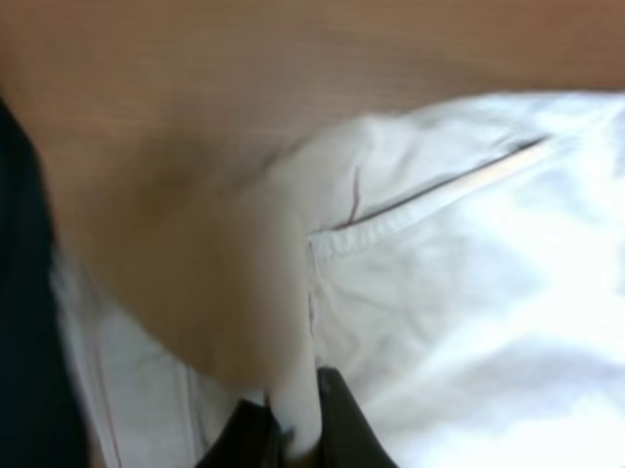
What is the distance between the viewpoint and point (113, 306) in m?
0.19

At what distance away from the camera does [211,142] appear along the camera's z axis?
0.650 ft

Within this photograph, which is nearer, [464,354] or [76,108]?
[76,108]

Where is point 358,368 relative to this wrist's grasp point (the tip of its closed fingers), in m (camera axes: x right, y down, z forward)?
(0.024, 0.030, 0.107)

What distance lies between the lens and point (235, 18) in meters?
0.20

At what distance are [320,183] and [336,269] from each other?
0.04 metres

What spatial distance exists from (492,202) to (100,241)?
18.9 cm

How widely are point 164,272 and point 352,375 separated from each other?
0.10 meters

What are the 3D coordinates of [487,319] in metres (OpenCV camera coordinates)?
(0.087, 0.043, 0.212)

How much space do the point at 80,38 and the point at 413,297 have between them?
19.6 cm

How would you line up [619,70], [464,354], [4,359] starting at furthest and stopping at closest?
[619,70] > [464,354] > [4,359]

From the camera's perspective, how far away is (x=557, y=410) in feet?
0.71

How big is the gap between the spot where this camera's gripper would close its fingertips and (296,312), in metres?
0.10

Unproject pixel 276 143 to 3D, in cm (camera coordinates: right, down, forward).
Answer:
(-1.7, -4.3, 20.3)

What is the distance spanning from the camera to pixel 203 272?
19.3 centimetres

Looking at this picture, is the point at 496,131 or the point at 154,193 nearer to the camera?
the point at 154,193

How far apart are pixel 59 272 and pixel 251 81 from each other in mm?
124

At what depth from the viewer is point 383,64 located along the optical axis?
0.691 ft

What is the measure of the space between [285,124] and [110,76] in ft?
0.27

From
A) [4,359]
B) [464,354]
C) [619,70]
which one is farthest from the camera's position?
[619,70]

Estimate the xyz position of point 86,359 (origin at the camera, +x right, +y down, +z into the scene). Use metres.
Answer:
(-0.102, 0.057, 0.188)

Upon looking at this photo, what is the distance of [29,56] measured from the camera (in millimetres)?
185

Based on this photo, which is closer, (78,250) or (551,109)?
(78,250)

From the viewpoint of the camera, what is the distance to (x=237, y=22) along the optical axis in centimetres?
20.0

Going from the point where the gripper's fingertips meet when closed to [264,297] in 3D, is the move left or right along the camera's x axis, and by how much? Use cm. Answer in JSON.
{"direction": "left", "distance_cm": 1.9}

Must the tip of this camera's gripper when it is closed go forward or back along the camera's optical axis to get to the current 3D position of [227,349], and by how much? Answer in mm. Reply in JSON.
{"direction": "forward", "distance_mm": 93}

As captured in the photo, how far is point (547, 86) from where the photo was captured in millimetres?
225
